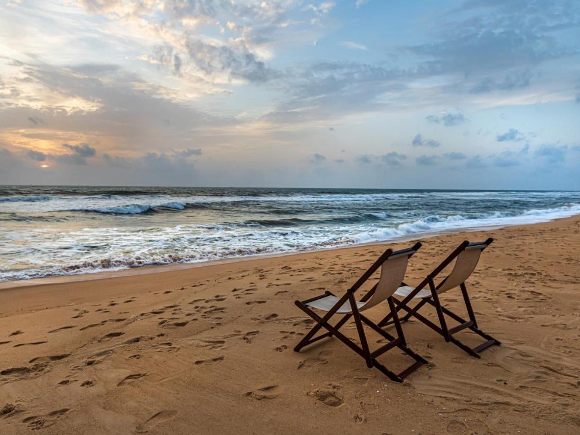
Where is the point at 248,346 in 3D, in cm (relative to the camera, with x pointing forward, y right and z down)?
(395, -46, 141)

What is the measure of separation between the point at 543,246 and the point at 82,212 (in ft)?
77.9

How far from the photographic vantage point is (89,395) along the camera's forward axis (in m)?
2.97

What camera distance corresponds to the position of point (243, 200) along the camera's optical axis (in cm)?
4082

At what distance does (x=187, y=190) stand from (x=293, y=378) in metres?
77.5

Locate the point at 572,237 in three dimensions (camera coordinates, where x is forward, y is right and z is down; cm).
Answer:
(1215, 938, 67)

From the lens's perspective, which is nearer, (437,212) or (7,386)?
(7,386)

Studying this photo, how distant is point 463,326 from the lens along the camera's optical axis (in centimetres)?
397

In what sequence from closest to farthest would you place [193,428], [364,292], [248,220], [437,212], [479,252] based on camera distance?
1. [193,428]
2. [479,252]
3. [364,292]
4. [248,220]
5. [437,212]

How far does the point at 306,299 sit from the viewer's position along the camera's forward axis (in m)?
5.74

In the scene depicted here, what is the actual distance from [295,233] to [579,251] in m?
9.41

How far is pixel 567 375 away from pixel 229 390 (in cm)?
308

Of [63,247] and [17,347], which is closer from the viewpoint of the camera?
[17,347]

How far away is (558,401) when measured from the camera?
2960 mm

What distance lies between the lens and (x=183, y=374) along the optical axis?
3.32m

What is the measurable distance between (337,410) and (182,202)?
3203cm

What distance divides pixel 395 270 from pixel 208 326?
252 cm

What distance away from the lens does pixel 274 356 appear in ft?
12.1

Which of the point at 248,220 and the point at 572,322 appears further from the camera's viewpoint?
the point at 248,220

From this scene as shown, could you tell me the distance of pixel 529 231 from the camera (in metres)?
14.4

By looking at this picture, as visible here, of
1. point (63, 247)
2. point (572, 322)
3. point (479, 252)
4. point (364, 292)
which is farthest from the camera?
point (63, 247)

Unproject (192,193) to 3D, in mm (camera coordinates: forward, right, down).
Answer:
(58618, -15914, -3882)

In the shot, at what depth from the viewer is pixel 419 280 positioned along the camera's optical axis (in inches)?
270
